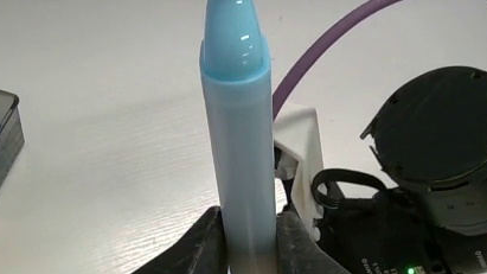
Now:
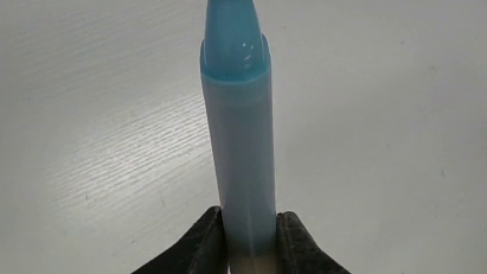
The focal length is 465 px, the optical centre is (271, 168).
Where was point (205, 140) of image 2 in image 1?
hidden
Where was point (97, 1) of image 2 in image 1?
[182, 89]
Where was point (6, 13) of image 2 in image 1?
[112, 93]
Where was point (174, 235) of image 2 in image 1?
out of view
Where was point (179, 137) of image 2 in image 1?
hidden
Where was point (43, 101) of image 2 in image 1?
[130, 161]
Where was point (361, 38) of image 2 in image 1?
hidden
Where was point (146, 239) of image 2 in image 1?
out of view
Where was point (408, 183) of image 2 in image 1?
hidden
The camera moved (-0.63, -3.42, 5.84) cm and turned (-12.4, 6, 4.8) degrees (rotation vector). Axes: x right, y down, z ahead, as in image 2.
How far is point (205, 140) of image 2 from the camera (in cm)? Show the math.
Same point in image 1: hidden, so can't triangulate
Estimated depth: about 38.9 cm
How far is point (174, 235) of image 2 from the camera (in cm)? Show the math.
Same point in image 1: out of view, so can't triangulate
Estimated depth: about 35.5 cm
